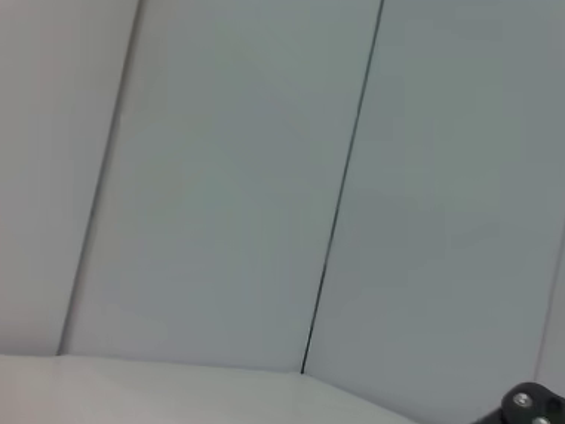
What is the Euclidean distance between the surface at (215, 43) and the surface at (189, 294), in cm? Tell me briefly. Estimated: 33cm.
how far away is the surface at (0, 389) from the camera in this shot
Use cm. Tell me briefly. About 92cm.
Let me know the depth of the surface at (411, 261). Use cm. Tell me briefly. 126cm, roughly.
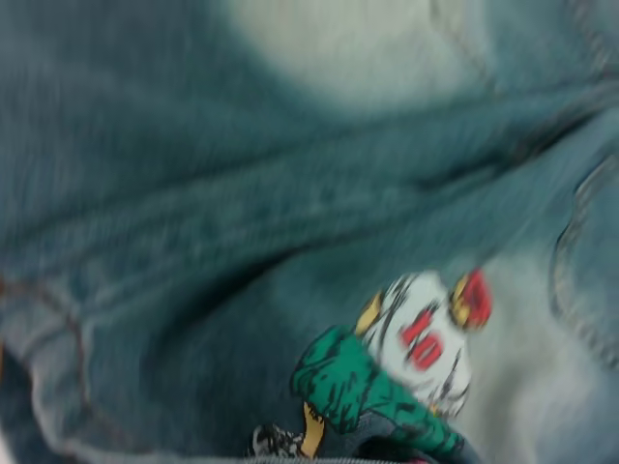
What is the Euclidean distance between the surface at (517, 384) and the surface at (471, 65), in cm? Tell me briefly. Estimated: 17cm.
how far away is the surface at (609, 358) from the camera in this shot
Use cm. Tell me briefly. About 30cm.
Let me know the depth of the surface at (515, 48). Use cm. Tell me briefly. 34cm, roughly.
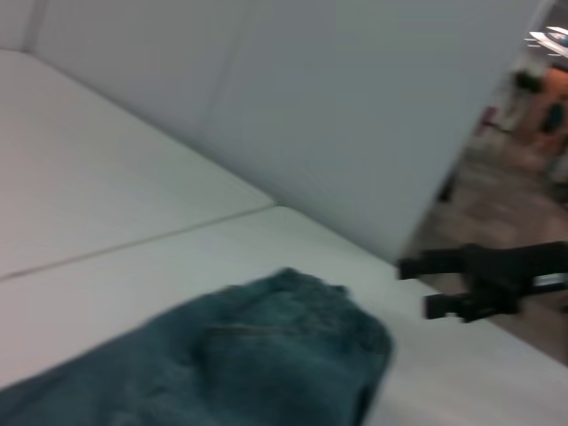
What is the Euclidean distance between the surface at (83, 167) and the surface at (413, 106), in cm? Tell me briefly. Estimated: 44cm.
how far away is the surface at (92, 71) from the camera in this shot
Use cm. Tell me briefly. About 103cm.
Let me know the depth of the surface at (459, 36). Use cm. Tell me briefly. 77cm, roughly.
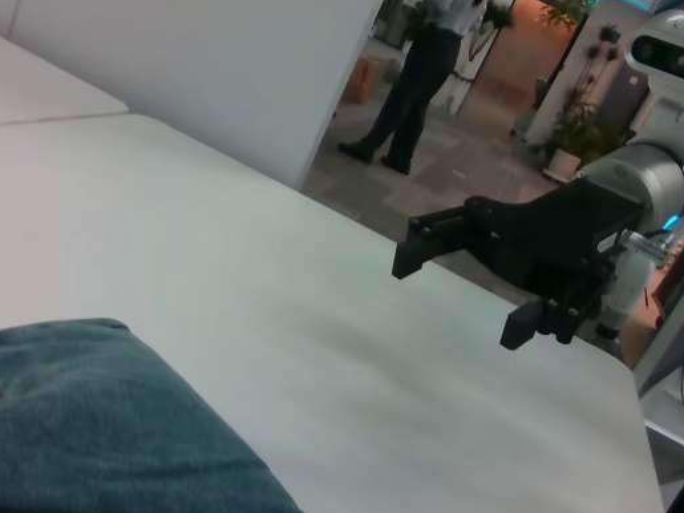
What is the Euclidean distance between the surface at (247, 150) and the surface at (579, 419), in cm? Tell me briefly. Estimated: 47cm.
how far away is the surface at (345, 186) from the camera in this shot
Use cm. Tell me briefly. About 371cm.
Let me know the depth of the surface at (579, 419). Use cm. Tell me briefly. 63cm, roughly.
